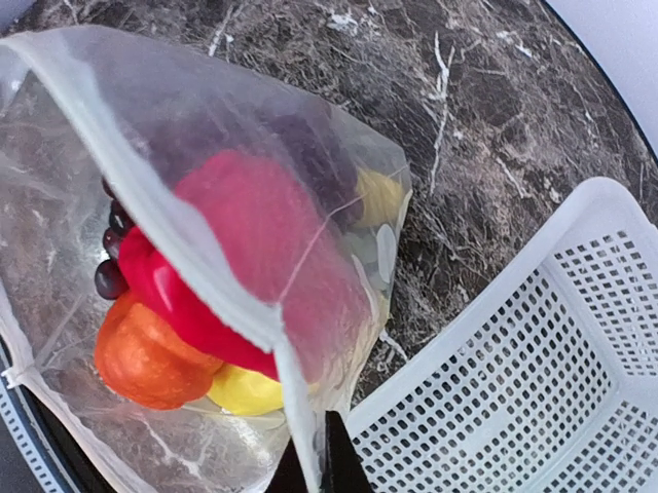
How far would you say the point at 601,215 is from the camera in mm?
185

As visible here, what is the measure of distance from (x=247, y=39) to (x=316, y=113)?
0.12m

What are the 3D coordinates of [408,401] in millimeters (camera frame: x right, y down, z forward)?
(73, 126, 264)

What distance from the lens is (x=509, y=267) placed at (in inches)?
6.68

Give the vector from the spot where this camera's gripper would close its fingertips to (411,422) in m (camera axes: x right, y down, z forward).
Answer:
(0.076, 0.093, 0.167)

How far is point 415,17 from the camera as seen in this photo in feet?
0.96

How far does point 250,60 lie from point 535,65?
0.29 m

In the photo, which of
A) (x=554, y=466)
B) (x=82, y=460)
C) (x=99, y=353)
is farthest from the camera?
(x=82, y=460)

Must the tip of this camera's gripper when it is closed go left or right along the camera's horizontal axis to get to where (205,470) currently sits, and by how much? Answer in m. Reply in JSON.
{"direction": "left", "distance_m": 0.103}

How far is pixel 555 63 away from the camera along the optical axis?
28.3 centimetres

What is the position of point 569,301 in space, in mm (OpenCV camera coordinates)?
(223, 48, 258)

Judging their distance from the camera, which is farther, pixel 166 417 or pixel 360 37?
pixel 360 37

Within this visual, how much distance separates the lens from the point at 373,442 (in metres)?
0.26

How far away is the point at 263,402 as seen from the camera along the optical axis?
0.546 feet

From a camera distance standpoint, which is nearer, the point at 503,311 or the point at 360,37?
the point at 503,311

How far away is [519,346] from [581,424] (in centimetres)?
12.6

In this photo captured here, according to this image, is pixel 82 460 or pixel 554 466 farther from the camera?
pixel 82 460

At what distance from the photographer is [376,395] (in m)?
0.17

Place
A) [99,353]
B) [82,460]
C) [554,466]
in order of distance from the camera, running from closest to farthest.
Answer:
[99,353]
[554,466]
[82,460]

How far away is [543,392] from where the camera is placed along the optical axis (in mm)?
255

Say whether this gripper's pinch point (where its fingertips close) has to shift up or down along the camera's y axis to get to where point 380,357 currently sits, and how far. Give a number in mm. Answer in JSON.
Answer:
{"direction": "down", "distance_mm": 37}

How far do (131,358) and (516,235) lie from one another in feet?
0.97

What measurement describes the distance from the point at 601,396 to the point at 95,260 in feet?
1.69

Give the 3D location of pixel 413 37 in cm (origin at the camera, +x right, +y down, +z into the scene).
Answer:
(9.1, -20.3, 29.2)

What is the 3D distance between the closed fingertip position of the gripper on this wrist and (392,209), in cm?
20.4

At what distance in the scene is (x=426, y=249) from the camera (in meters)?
0.28

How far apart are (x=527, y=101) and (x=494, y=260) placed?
0.16 metres
